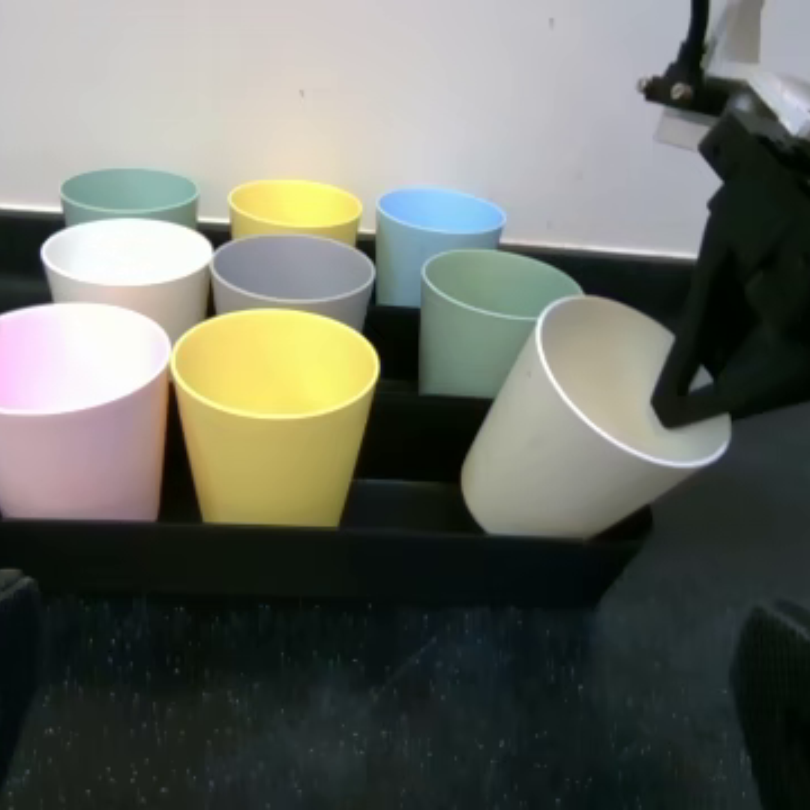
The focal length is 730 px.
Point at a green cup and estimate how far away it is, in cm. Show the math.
Pixel: (109, 192)
Edges: (61, 197), (196, 199)
Size in pixels = sqrt((196 - 61)**2 + (199 - 197)**2) = 135 px
Real size ~ 7.3 cm
Distance = focal length * real size / size in pixels = 730 * 7.3 / 135 = 39.5 cm
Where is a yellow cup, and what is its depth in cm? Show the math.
Pixel: (273, 367)
Edges: (269, 522), (277, 310)
Size in pixels = sqrt((277 - 269)**2 + (522 - 310)**2) = 212 px
Real size ~ 8.2 cm
Distance = focal length * real size / size in pixels = 730 * 8.2 / 212 = 28.2 cm
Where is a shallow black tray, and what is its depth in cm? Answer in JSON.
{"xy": [408, 552], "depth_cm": 26.7}
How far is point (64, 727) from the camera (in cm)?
23.3
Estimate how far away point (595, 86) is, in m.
0.448
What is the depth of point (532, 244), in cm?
50.0
